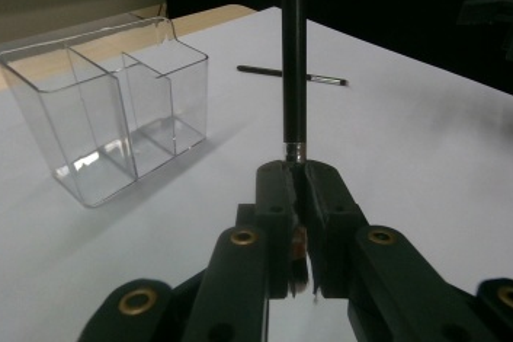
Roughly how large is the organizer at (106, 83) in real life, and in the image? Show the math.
True span ≈ 13.8 cm
Edges: (33, 136), (203, 53)
Apparent span = √((203 - 33)² + (136 - 53)²) = 189 px
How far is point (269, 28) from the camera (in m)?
0.55
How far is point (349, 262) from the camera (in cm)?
7.7
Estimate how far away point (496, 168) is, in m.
0.34
